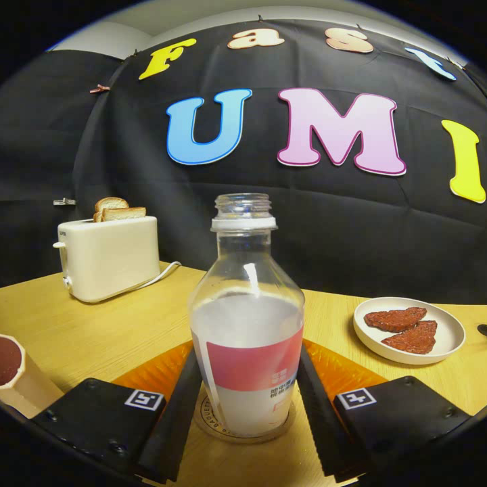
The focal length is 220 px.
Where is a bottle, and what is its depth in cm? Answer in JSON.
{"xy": [245, 305], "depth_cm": 9.4}
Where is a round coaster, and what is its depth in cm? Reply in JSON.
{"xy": [206, 413], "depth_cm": 12.3}
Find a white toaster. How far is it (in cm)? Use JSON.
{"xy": [109, 251], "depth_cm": 37.2}
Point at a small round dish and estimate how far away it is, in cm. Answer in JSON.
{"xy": [398, 303], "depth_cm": 34.3}
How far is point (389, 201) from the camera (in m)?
0.47
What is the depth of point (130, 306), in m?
0.36
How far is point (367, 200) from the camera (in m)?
0.49
